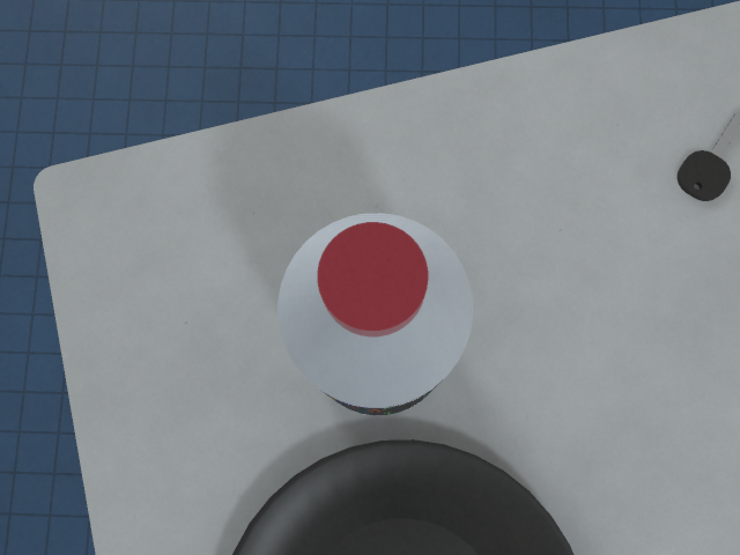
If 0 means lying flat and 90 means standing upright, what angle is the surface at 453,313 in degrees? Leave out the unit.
60
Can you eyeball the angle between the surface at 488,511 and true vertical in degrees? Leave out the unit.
66
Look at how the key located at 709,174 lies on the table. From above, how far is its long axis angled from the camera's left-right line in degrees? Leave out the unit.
56
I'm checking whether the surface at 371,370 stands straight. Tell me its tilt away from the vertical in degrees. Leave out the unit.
30
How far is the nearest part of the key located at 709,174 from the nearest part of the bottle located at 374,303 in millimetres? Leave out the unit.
138
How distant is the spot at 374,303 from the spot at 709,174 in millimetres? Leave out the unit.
255
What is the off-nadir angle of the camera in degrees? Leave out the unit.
11
